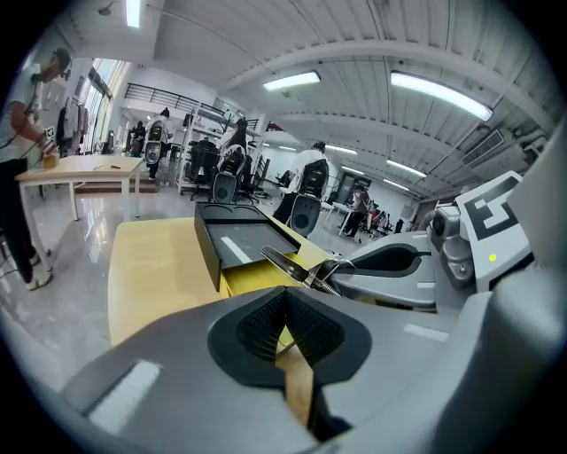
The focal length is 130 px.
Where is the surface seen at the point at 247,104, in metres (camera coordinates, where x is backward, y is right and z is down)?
(-9.186, -3.559, -10.668)

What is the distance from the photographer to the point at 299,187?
4.097 m

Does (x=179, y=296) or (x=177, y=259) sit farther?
(x=177, y=259)

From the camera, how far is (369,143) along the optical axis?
33.007 ft

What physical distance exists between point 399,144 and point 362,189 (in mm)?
4873

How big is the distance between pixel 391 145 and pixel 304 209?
11.232 metres

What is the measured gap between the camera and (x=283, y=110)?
9778 millimetres

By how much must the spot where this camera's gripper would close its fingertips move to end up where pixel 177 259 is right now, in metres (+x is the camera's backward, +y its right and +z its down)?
(-0.686, -0.811, 0.201)

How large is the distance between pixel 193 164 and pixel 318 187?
22.685ft

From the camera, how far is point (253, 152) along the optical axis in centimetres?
1091.1

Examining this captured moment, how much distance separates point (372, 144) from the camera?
10.201 meters

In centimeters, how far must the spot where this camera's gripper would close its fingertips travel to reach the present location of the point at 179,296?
86.1

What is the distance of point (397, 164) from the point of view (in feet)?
31.322

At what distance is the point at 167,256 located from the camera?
30.47 inches

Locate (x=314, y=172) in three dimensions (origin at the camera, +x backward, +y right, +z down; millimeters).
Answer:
(-3947, 814, -1618)

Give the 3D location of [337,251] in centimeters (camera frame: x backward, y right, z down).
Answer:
(-773.9, 304.3, 163.3)

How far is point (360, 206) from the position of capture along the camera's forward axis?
1013.6 cm

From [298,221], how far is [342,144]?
13040mm

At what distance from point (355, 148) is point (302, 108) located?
283.78 inches

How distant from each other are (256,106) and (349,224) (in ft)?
43.973

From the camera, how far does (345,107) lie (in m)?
6.715
